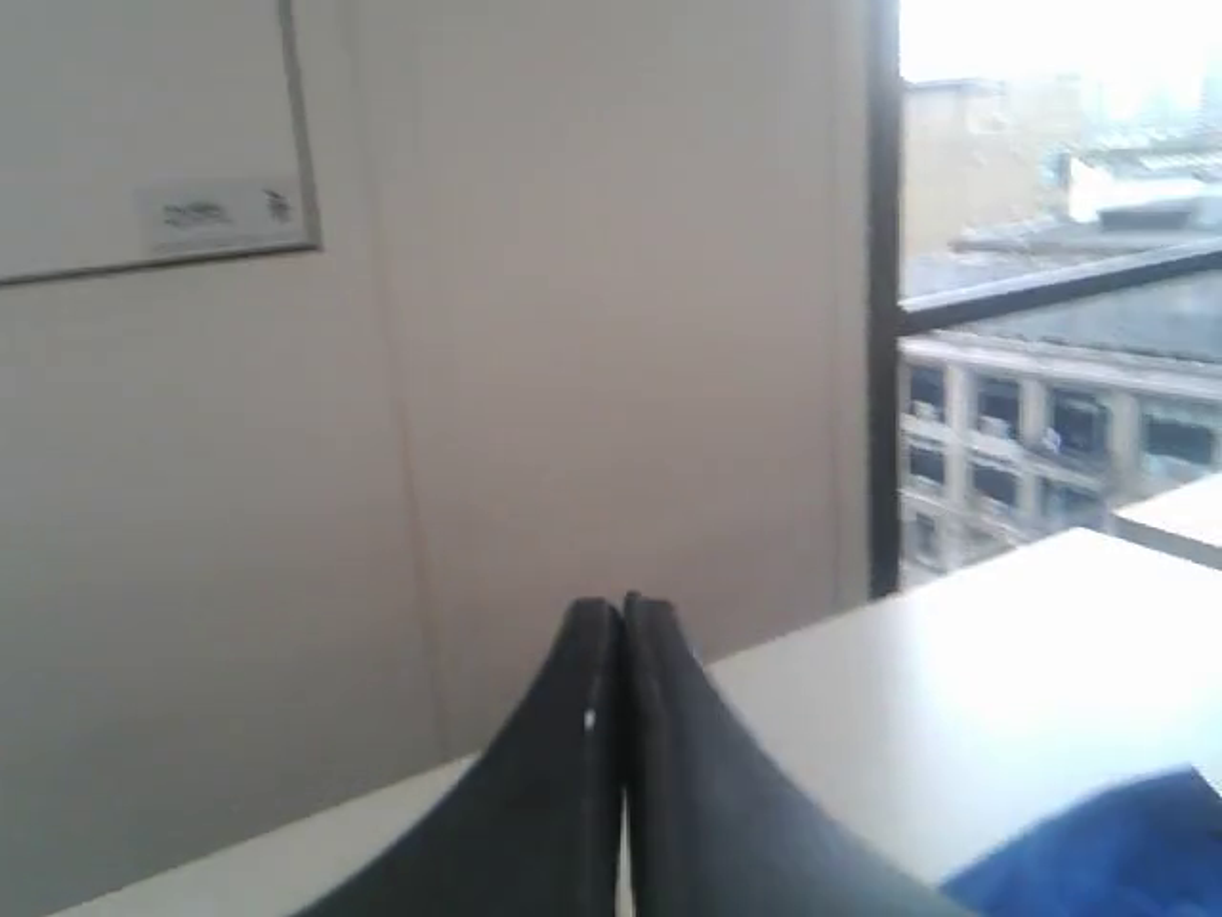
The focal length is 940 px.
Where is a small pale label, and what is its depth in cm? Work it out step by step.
Pixel: (188, 218)
Edges: (219, 181), (225, 251)
Span in pixels = √((225 - 219)² + (251 - 181)²) = 70 px
Actual span ≈ 5.4 cm
Depth = focal length · actual span / span in pixels = 940 · 5.4 / 70 = 72.5 cm
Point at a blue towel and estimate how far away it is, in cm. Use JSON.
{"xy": [1135, 851], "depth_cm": 49.0}
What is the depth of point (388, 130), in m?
0.797
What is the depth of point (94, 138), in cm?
70.2
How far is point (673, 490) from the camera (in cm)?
101.8
